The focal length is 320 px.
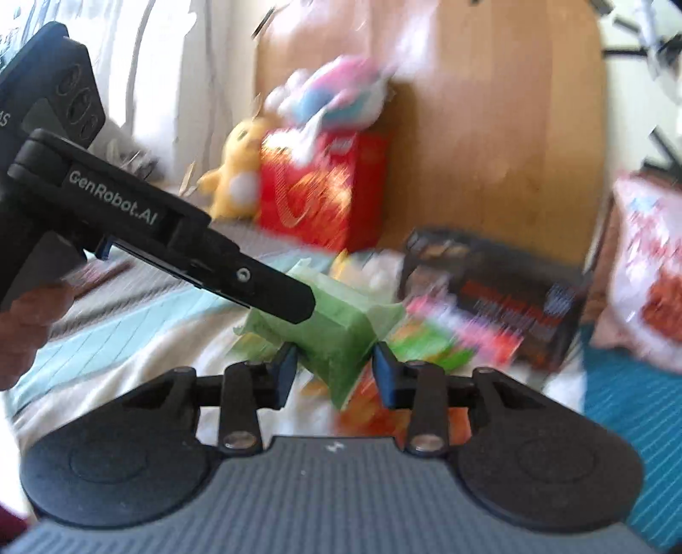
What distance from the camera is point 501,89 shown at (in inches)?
14.36

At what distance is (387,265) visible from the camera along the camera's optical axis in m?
0.47

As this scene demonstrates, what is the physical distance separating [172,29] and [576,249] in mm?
1119

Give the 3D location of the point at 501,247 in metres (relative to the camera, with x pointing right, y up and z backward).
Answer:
(0.214, 0.035, -0.367)

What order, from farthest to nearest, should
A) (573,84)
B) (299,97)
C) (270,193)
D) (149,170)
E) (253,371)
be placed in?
(149,170) → (270,193) → (299,97) → (573,84) → (253,371)

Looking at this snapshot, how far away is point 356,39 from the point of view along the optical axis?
0.49 m

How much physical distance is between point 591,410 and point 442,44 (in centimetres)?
53.7

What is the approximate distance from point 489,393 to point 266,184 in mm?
567

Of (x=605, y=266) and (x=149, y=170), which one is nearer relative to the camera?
(x=605, y=266)

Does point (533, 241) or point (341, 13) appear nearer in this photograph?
point (533, 241)

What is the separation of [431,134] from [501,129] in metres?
0.12

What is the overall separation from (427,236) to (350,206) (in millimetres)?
178

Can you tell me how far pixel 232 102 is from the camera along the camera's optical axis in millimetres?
759

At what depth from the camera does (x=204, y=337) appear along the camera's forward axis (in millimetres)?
261

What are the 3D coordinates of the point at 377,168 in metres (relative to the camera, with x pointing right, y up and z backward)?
(0.072, 0.176, -0.507)

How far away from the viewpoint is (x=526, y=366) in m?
0.25

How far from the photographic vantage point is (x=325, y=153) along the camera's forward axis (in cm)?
47.7

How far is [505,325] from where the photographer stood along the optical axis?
264mm

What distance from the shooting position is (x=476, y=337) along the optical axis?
0.26m

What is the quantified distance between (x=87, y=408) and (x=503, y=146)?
1.838 feet

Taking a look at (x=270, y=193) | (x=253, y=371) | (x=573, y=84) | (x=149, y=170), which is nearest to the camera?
(x=253, y=371)

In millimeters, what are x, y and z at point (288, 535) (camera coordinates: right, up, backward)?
(-7, -38, -34)

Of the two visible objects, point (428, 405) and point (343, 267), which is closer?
point (428, 405)
